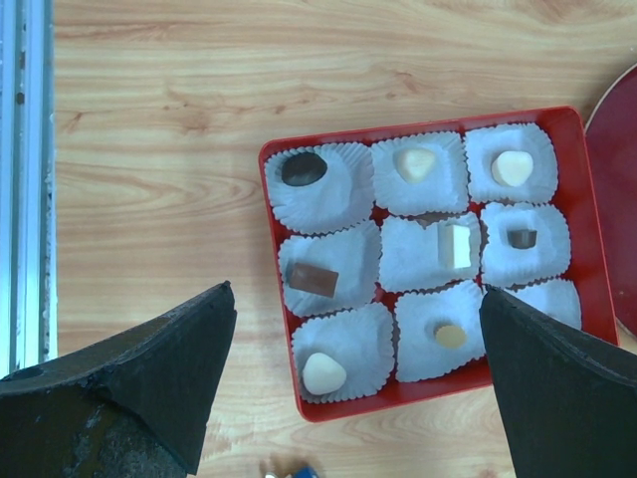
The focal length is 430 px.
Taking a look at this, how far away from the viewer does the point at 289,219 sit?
0.338 meters

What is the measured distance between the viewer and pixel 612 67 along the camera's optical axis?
37.9cm

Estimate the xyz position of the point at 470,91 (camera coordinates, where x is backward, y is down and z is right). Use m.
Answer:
(-0.374, -0.132, 0.136)

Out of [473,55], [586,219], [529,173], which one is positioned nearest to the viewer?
[586,219]

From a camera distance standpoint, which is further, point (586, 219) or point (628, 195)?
point (628, 195)

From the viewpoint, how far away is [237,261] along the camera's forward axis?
1.182ft

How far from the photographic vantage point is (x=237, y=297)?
0.359 m

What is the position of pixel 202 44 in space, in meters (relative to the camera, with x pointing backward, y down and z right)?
(-0.368, -0.162, -0.095)

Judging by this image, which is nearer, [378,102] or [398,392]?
[398,392]

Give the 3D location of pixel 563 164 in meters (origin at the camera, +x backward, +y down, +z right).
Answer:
(-0.343, -0.063, 0.207)

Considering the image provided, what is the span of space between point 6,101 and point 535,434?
1.574 ft

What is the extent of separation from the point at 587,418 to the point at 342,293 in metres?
0.268

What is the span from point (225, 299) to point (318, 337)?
0.205 meters

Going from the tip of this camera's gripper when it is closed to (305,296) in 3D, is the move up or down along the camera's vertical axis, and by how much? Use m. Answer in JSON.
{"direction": "down", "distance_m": 0.027}

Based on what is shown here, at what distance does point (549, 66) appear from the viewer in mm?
377

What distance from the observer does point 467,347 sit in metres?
0.342

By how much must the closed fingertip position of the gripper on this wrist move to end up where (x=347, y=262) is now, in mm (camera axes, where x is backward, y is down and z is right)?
(-195, 0, 10)

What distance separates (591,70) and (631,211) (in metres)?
0.138

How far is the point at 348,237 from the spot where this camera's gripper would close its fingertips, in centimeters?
19.8

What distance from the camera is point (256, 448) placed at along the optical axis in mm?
353

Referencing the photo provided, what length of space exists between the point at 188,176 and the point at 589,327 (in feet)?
1.163

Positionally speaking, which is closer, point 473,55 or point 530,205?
point 530,205

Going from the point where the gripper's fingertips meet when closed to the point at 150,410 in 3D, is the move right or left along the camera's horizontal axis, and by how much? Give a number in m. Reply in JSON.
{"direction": "left", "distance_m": 0.048}

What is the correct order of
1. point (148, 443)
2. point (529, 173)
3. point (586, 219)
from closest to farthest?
point (148, 443) → point (586, 219) → point (529, 173)

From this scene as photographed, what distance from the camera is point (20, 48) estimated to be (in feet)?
1.346

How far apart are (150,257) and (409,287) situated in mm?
209

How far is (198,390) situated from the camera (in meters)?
0.119
